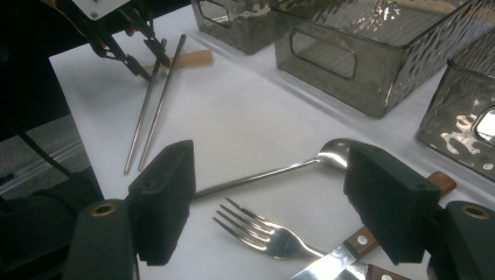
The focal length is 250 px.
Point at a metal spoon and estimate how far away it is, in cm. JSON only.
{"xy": [332, 155], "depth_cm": 21.4}
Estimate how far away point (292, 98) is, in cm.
28.7
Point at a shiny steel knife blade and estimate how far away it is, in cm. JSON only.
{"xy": [337, 266], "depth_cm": 15.8}
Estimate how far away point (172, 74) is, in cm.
35.2
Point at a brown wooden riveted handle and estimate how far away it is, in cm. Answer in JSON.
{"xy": [361, 242], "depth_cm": 16.3}
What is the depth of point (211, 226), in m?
0.197
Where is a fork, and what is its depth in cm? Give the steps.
Position in the image: (270, 238)
Endpoints: (217, 211), (309, 258)
Size in the image = √((309 - 217)² + (258 - 211)²) = 103 px
True size ≈ 7.5 cm
Distance = focal length · true size / size in the image = 250 · 7.5 / 103 = 18.2 cm
